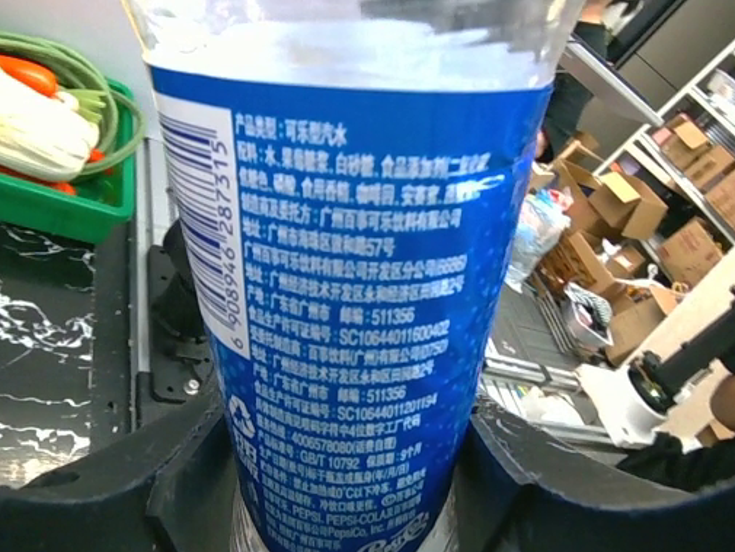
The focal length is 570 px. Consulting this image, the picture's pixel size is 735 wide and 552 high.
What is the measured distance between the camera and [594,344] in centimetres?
315.8

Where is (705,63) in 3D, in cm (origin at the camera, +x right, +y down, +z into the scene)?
(222.4, -139.7, 383.8)

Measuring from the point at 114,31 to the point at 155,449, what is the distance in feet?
2.342

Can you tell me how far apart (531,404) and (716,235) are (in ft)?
11.262

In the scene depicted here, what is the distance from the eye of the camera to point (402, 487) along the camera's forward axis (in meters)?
0.077

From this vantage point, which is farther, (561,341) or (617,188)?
(617,188)

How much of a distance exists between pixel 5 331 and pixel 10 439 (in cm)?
10.2

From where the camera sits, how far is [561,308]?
3401 millimetres

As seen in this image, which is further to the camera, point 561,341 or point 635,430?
point 561,341

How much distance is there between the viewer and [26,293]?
20.12 inches

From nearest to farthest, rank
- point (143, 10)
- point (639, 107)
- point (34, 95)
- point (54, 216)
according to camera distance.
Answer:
point (143, 10)
point (34, 95)
point (54, 216)
point (639, 107)

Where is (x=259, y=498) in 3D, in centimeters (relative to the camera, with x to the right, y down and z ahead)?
(-1.2, 2.5, 6.2)

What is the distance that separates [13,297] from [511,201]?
0.546 meters

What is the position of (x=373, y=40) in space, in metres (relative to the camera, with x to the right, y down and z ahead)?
(0.001, -0.023, 0.056)

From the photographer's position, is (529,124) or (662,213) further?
(662,213)

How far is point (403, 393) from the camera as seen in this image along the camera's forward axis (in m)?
0.076

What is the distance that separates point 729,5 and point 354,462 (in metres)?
4.647

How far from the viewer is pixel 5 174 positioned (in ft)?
1.667

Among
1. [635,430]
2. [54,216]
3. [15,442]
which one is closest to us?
[15,442]

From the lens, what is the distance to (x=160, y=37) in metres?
0.063

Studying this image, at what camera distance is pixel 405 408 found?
0.077 m

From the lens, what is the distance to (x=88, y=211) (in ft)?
1.801

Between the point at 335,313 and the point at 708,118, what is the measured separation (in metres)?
4.583
